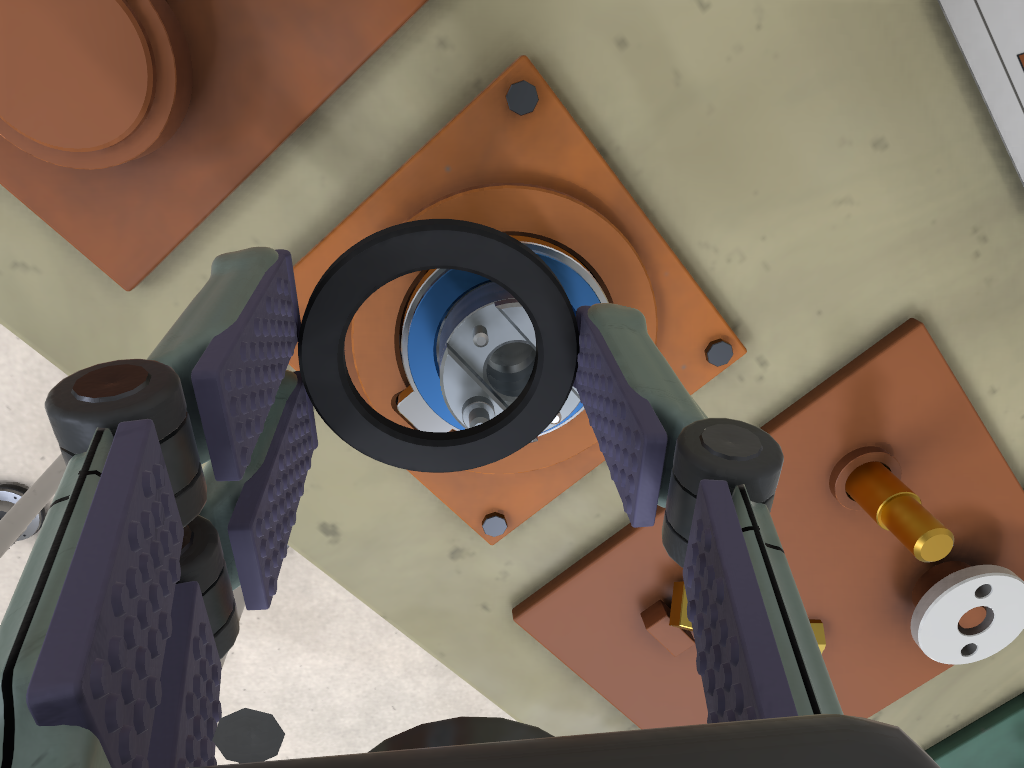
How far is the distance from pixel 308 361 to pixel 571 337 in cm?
5.2

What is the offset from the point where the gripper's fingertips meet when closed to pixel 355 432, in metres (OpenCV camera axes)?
(-0.020, 0.009, 0.016)

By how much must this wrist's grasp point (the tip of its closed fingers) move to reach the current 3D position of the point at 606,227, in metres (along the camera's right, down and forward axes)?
(0.037, -0.042, 0.052)

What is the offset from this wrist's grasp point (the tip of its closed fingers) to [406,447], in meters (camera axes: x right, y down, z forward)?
(-0.010, 0.012, 0.019)

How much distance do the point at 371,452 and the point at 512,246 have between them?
0.176 ft

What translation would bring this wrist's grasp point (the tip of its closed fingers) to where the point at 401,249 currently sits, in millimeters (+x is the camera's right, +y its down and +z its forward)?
(-7, -26, -3)

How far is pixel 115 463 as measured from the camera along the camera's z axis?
75mm

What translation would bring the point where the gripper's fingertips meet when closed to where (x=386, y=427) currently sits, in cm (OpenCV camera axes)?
(-1.4, 0.8, 1.7)

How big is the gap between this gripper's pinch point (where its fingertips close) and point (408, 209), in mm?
69

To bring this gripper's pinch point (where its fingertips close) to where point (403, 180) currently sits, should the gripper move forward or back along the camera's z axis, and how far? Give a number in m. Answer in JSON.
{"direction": "forward", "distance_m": 0.046}

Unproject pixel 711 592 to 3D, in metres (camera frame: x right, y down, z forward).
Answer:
(0.024, 0.025, 0.086)

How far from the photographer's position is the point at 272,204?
0.602 ft

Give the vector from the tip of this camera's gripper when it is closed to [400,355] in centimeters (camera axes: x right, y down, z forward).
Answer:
(-1.8, -0.9, 6.2)

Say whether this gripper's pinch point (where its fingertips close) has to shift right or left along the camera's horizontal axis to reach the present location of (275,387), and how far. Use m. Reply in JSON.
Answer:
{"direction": "left", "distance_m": 0.028}

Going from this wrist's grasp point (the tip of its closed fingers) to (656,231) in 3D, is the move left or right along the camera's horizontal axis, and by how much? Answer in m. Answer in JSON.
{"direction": "right", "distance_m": 0.052}

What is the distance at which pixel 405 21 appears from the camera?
0.165 m

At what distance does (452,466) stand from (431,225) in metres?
0.054

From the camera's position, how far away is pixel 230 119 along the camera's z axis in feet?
0.554

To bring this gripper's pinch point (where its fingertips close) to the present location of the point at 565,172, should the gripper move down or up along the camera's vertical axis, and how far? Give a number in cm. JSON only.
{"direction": "up", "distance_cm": 5.5}

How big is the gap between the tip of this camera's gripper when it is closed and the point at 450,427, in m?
0.069
